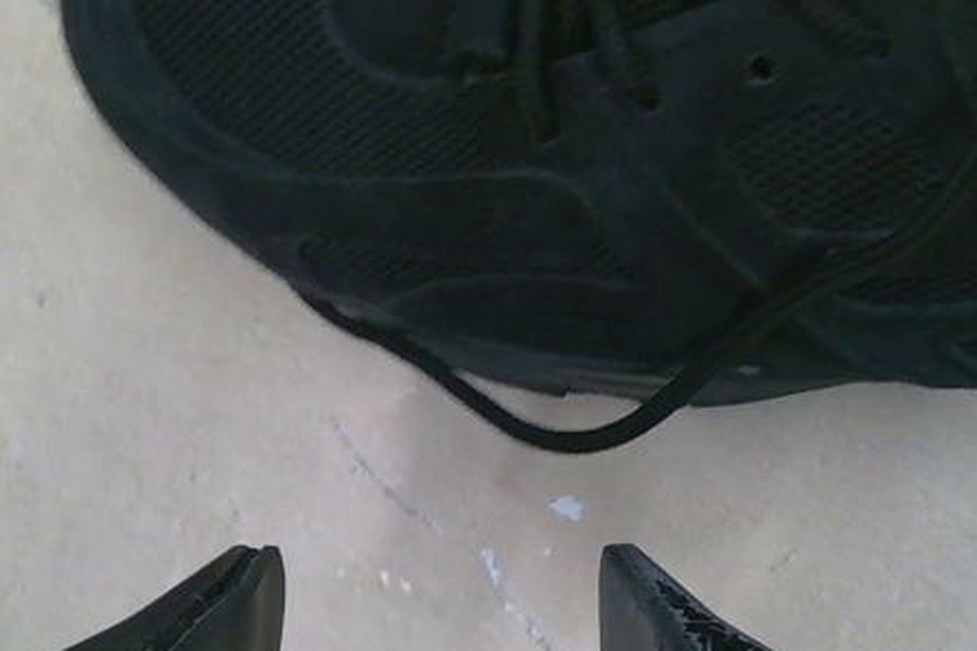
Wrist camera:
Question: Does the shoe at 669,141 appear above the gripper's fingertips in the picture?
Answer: yes

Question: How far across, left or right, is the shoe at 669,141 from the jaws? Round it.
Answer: right 3 cm

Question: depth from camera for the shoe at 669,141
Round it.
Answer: 13 cm

